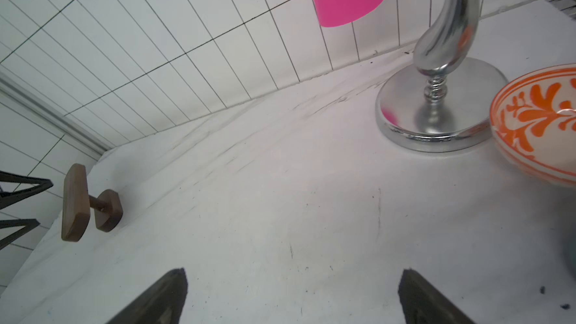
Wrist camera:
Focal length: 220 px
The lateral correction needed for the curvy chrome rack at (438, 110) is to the right.
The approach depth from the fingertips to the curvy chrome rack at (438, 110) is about 0.204 m.
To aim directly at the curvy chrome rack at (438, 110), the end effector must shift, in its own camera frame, up.
